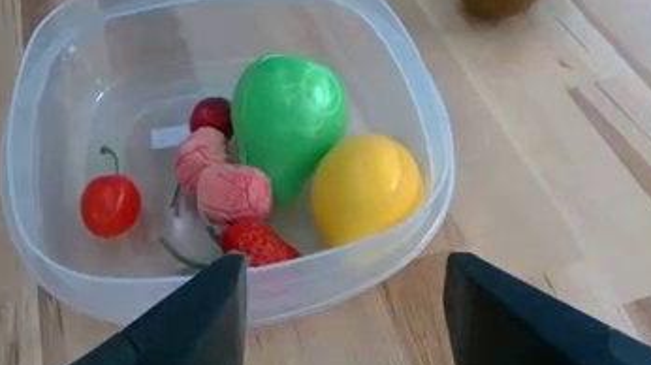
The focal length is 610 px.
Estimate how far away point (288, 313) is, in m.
0.209
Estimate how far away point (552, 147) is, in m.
0.294
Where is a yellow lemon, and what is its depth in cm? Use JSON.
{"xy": [365, 198], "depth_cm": 22.8}
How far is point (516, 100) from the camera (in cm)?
31.4
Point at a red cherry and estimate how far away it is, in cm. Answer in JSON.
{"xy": [211, 113], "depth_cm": 26.7}
